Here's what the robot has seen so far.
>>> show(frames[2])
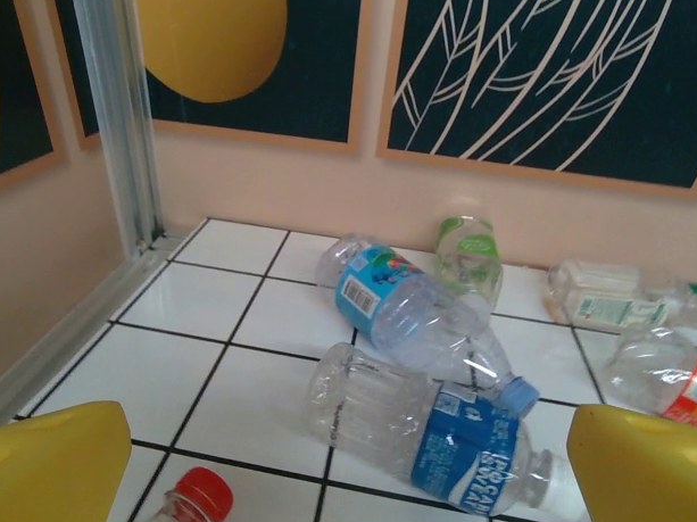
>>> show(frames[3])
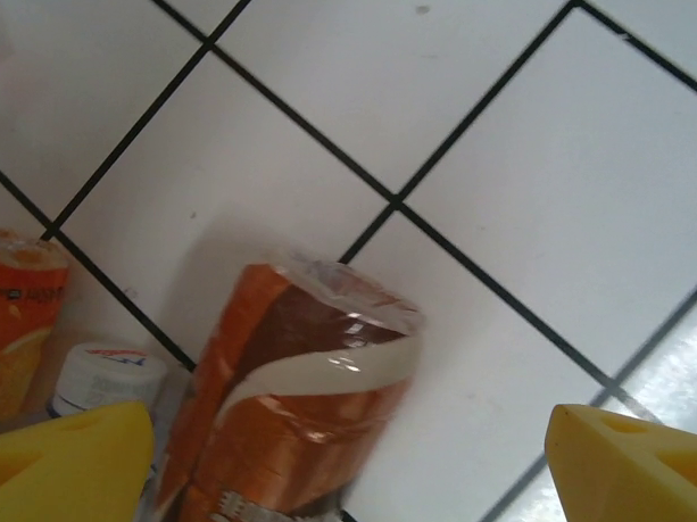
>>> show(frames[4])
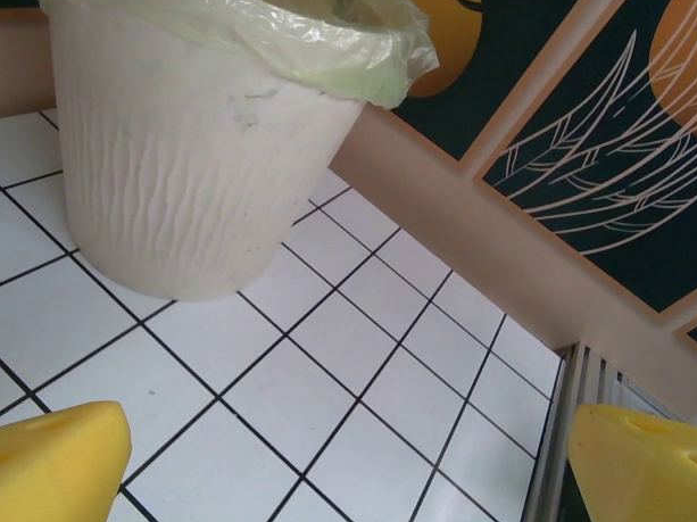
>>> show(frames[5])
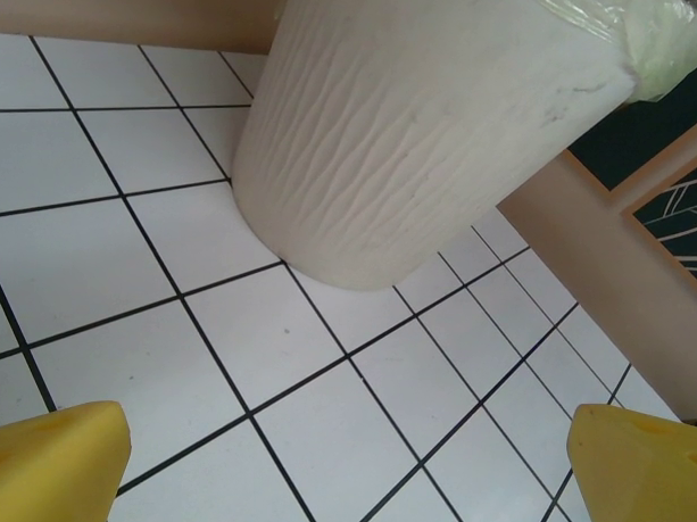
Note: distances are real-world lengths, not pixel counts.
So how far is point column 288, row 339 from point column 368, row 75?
Just about 0.202 meters.
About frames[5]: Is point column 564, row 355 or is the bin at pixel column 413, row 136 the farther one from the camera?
Point column 564, row 355 is the farther one.
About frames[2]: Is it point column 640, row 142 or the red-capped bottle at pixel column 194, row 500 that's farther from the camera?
Point column 640, row 142 is further.
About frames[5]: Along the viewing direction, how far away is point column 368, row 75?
About 0.267 meters from the camera.
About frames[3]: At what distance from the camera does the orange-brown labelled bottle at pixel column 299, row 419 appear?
0.107 meters, roughly.
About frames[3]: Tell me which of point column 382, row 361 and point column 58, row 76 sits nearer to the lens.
It looks like point column 382, row 361 is nearer.
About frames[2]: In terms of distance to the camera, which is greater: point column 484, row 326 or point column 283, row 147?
That's point column 283, row 147.
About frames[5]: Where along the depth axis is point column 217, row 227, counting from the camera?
Somewhere near 0.385 meters.
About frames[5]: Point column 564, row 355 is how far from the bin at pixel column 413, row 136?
Just about 0.380 meters.
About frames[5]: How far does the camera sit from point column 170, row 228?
It's about 0.360 meters away.
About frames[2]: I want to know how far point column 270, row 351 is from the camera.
Close to 0.360 meters.
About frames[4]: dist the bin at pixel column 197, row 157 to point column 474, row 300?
About 0.469 meters apart.
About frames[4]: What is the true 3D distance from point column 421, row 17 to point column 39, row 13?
It's about 0.410 meters.
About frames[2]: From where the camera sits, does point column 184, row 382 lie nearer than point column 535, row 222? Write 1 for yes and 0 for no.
1
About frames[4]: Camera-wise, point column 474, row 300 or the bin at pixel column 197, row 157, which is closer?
The bin at pixel column 197, row 157, I think.
